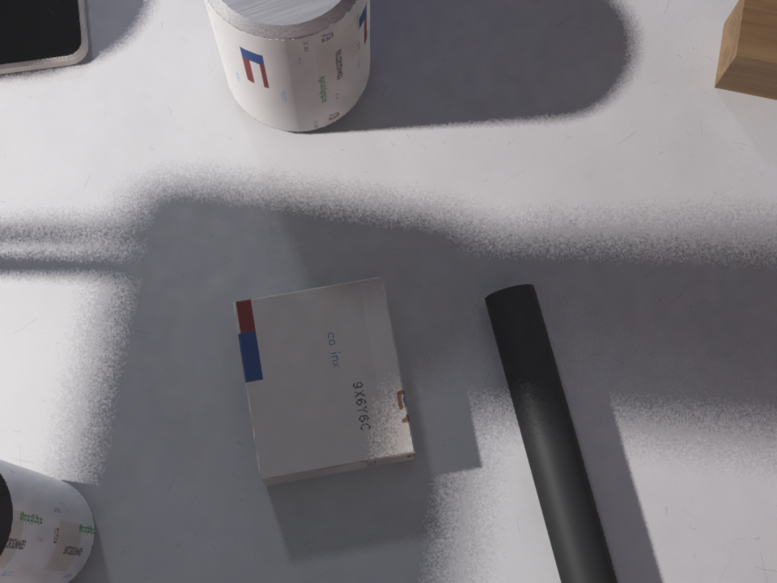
- Is the surface at (225,86) more distant from the camera than 240 mm?
= Yes
- What's the depth of the surface at (186,452) in this frame? In mm, please. Number only.
= 545
- Tell me the distance from the viewpoint to the surface at (554,222). In mm, please. Number only.
= 576
